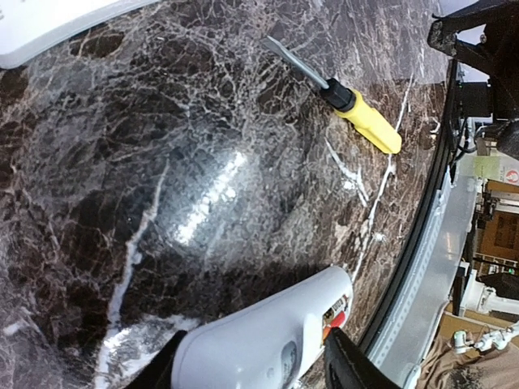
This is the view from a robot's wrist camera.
What is the forward (approach-axis) distance from the jaw tips to the long white plastic remote control at <40, 22>? Tell me briefly.

Something like 0.6 inches.

Whether the long white plastic remote control at <40, 22> is to the gripper's right. (yes/no)

No

vertical offset of the long white plastic remote control at <40, 22> from the tool axis in the gripper's own frame? Tell me briefly.

Around 4.5 inches up, I think.

